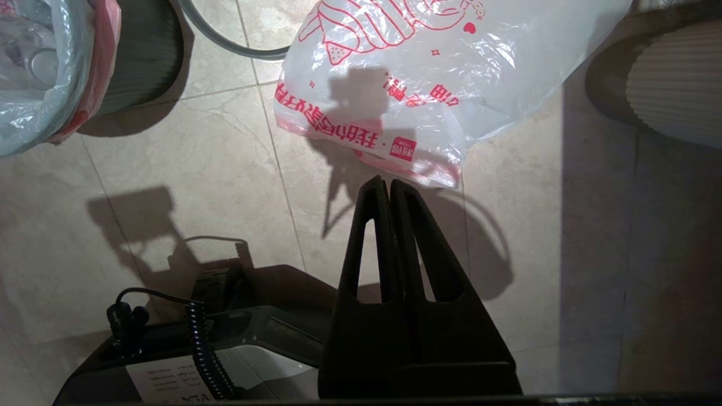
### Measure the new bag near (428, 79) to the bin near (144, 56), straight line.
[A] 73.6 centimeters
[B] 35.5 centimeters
B

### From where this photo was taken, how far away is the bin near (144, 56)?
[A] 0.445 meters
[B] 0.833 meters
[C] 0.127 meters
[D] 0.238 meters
A

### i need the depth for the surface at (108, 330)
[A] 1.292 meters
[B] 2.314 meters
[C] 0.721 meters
C

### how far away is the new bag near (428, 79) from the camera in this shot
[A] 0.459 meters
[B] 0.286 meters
A

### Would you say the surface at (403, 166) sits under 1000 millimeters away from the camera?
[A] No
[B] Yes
B

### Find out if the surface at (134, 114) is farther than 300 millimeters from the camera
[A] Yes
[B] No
A

